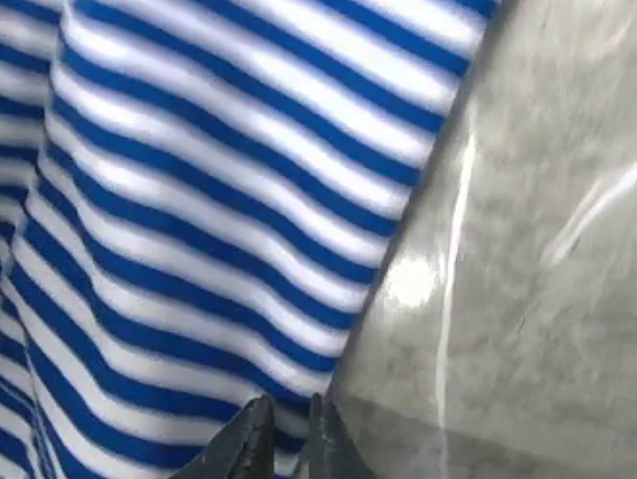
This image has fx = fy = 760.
Could you work out how far sideways the hand must move to line up with the striped fabric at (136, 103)?
Close to 2.7 cm to the left.

Quick check: fingertips to the striped fabric, along the approach axis, how far?
The striped fabric is 3.6 cm ahead.

